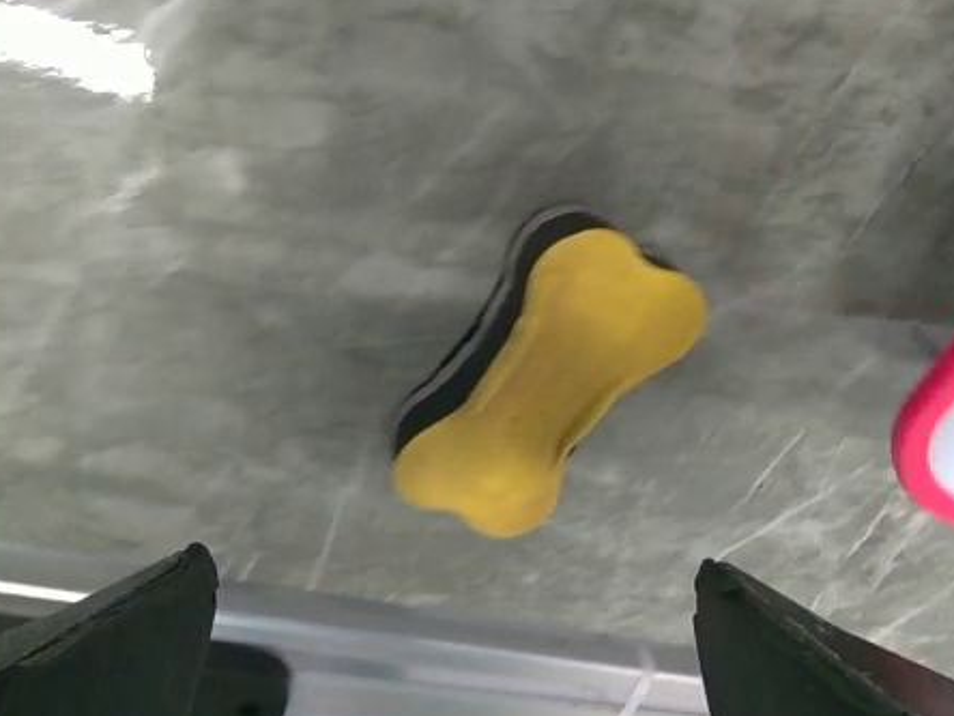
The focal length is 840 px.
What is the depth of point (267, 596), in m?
0.223
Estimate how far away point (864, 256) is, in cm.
18.4
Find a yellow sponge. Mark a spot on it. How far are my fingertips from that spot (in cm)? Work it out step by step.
Where the fingertips would meet: pixel (451, 576), depth: about 14.9 cm
Yellow sponge: pixel (585, 314), depth: about 16.3 cm
Ahead = object depth - fingertip depth = 16.3 - 14.9 = 1.4 cm
Right of the fingertips: about 2.5 cm
Down from the fingertips: about -4.9 cm
Total distance = sqrt(ahead^2 + right^2 + down^2) = sqrt(1.4^2 + 2.5^2 + (-4.9)^2) = 5.7 cm
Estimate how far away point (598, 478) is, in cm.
21.2
